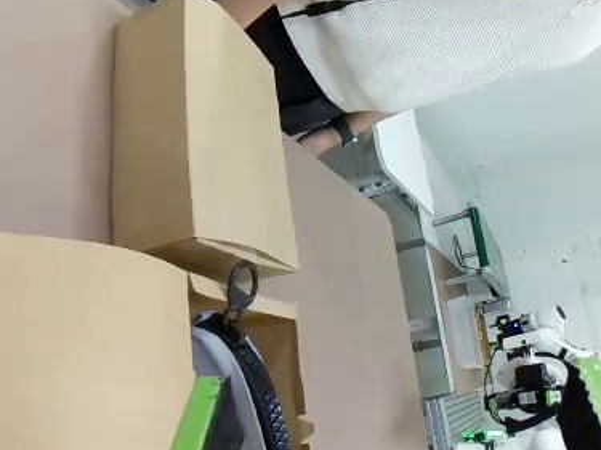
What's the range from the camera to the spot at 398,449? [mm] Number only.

994

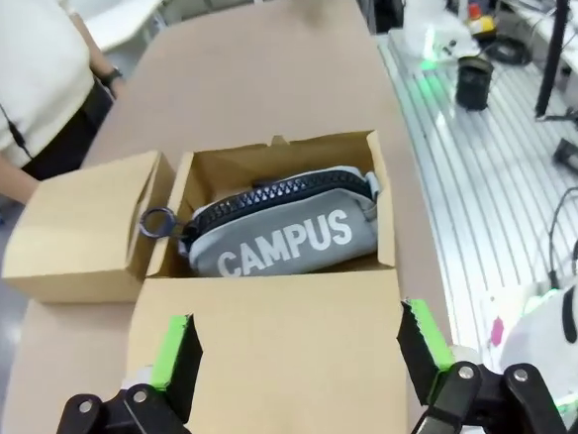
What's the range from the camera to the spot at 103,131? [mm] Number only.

687

